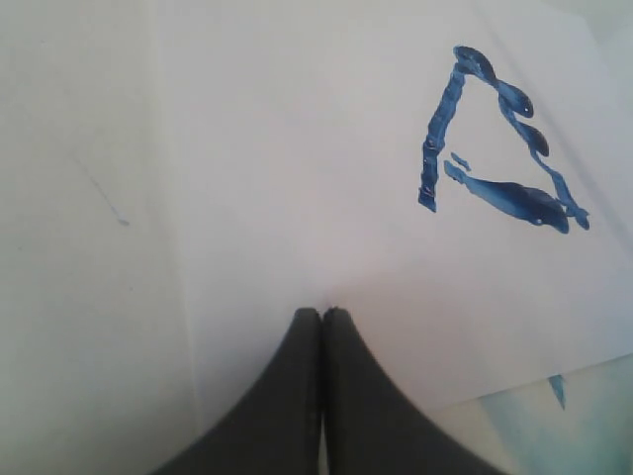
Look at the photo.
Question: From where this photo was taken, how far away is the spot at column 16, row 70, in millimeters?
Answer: 123 mm

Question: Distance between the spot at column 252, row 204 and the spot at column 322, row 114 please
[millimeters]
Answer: 47 mm

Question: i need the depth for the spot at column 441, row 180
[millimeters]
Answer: 182 mm

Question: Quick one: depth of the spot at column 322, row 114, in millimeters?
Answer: 167 mm

